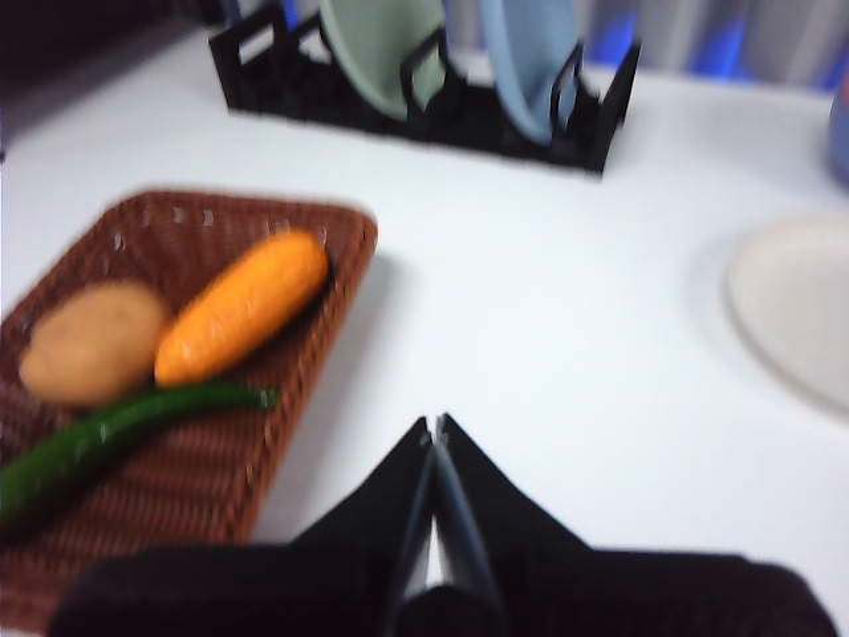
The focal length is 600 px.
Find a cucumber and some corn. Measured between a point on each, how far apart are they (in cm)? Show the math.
Cucumber: at (108, 439), depth ≈ 30.2 cm
Corn: at (242, 305), depth ≈ 34.2 cm
Offset in the image plane ≈ 8.7 cm
Depth offset = 34.2 - 30.2 = 4.0 cm
Total distance = √(offset in the image plane² + depth offset²) = √(8.7² + 4.0²) = 9.6 cm
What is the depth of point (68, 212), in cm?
50.8
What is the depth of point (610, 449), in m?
0.34
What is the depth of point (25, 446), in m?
0.32
